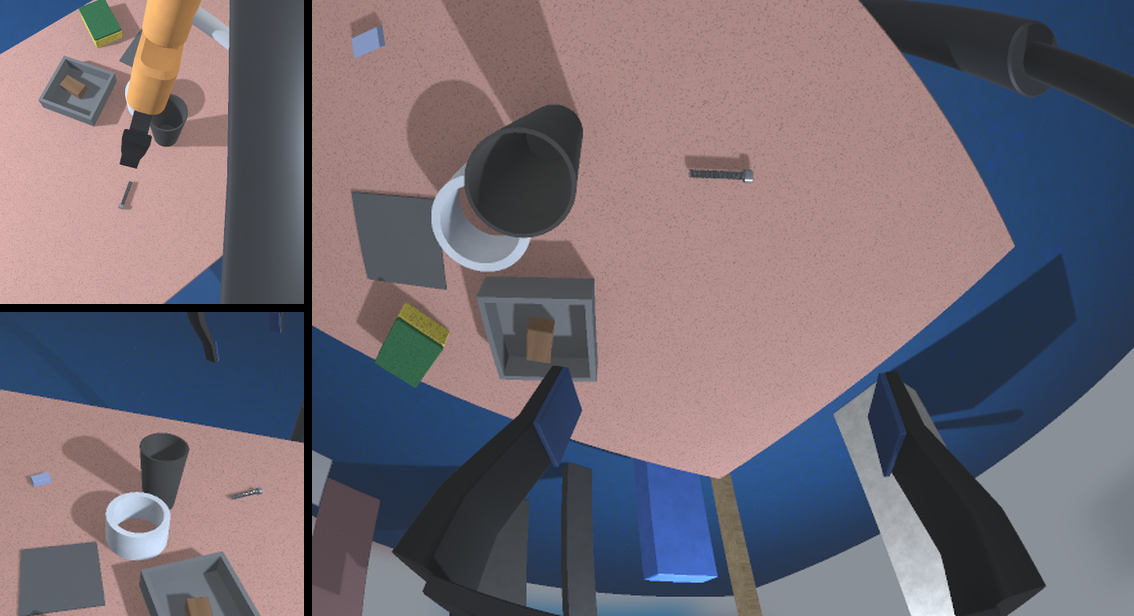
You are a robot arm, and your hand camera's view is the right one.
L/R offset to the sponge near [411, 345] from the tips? Centering the tool tip on the sponge near [411, 345] calls for a sideways translation of 0.376 metres left.
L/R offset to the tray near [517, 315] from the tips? Centering the tool tip on the tray near [517, 315] calls for a sideways translation of 0.247 metres left.
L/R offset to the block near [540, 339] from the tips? Centering the tool tip on the block near [540, 339] calls for a sideways translation of 0.218 metres left.
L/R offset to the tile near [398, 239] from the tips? Centering the tool tip on the tile near [398, 239] calls for a sideways translation of 0.348 metres left.
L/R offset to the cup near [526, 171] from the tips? Centering the tool tip on the cup near [526, 171] calls for a sideways translation of 0.169 metres left.
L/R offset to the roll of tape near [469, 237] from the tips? Centering the tool tip on the roll of tape near [469, 237] calls for a sideways translation of 0.252 metres left.
